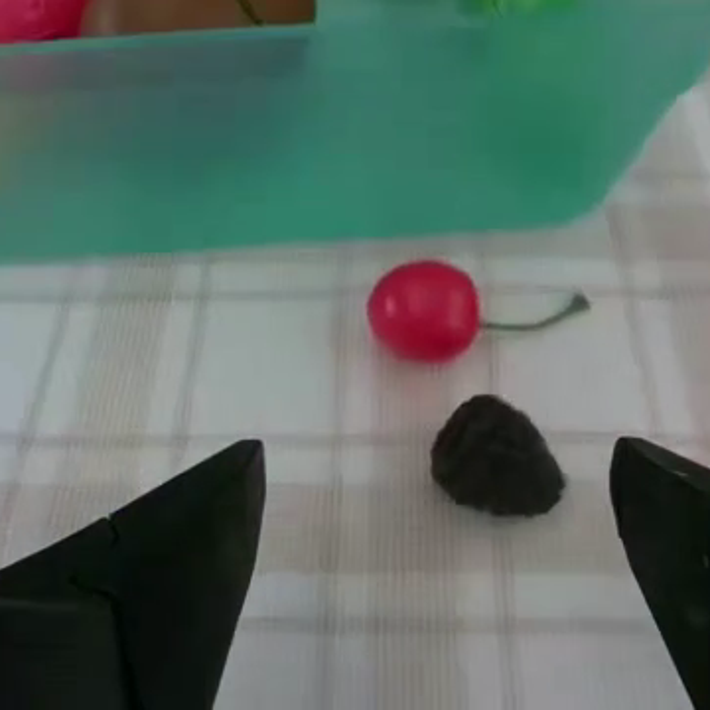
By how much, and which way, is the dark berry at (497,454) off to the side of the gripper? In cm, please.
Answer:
1.7 centimetres to the right
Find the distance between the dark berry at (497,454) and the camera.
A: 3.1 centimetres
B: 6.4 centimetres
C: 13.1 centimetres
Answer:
C: 13.1 centimetres
